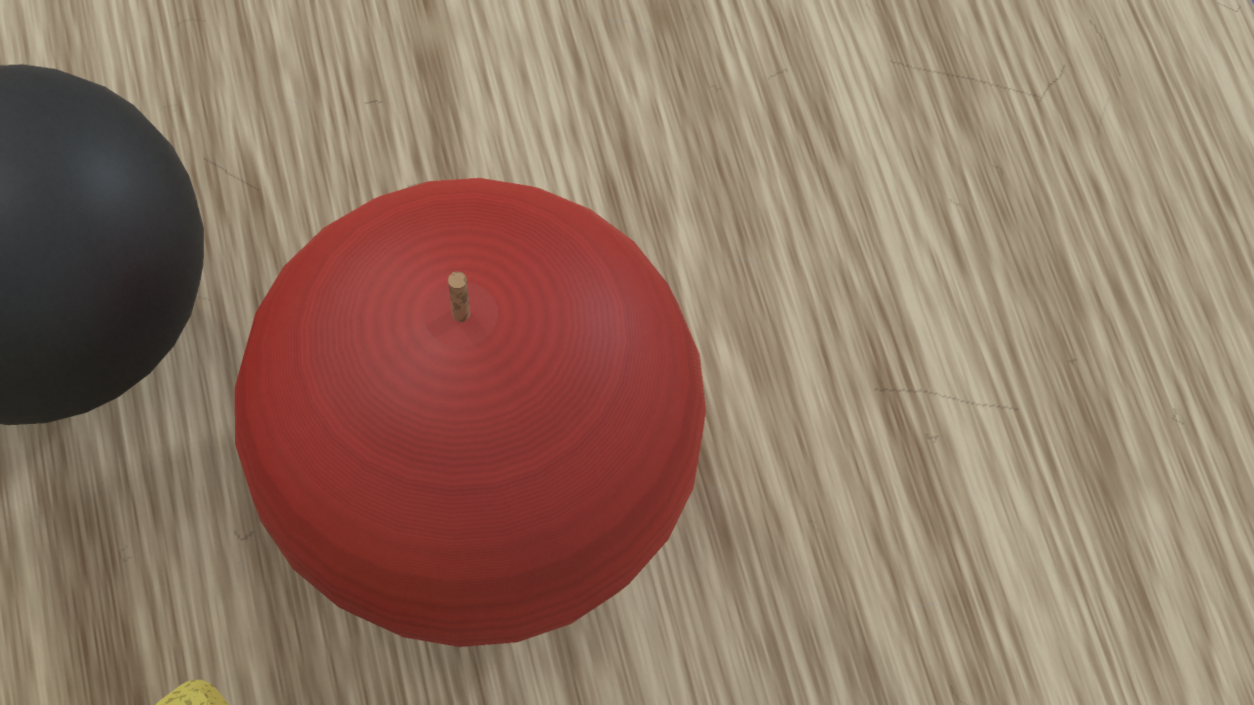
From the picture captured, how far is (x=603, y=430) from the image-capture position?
0.30 meters

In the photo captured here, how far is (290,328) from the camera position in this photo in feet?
0.99

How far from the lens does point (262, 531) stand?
0.35m

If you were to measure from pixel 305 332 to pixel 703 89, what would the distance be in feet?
0.38

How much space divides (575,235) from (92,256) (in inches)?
2.84

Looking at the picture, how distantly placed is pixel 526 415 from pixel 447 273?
0.02 meters

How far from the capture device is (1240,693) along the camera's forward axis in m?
0.34

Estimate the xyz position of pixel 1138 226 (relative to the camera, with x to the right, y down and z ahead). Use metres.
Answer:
(0.090, -0.022, 0.378)

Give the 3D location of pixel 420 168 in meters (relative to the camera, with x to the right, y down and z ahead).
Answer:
(-0.037, -0.033, 0.380)

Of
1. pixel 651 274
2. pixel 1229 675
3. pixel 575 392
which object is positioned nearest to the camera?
pixel 575 392

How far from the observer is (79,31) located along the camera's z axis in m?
0.39

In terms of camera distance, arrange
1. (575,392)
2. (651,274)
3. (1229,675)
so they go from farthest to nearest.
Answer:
(1229,675)
(651,274)
(575,392)

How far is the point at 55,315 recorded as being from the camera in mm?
317

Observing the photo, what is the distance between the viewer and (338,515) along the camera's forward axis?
29.7 cm

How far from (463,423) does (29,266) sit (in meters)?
0.07

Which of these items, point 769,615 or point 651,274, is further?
point 769,615

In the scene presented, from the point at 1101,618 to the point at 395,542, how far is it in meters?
0.12

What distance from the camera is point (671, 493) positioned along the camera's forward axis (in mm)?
311

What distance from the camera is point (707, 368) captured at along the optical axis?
36.5 cm

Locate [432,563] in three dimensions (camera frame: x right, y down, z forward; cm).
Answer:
(-2.7, 2.9, 29.6)

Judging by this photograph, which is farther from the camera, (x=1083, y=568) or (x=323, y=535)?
(x=1083, y=568)

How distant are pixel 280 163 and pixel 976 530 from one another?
0.450 feet

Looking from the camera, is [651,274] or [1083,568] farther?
[1083,568]
